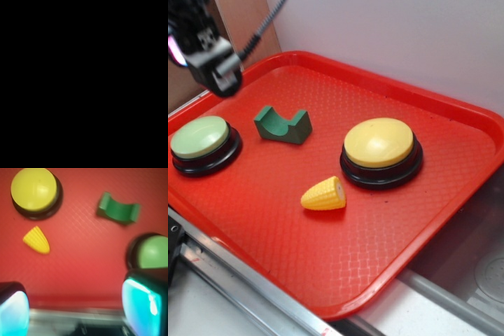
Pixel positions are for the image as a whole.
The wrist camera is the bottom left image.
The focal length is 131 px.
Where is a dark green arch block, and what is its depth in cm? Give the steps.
Location: (119, 212)
Edges: (99, 202), (137, 216)
Size in pixels = √((137 − 99)² + (216 − 202)²) = 40 px
Real size ≈ 6.1 cm
Depth = focal length × real size ÷ size in pixels = 131 × 6.1 ÷ 40 = 20.0 cm
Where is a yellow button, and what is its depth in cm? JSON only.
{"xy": [34, 188], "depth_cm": 18.8}
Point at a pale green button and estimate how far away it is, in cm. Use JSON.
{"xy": [159, 253], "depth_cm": 18.0}
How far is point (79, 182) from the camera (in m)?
0.226
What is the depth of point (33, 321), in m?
0.193
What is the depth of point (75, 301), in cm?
20.4
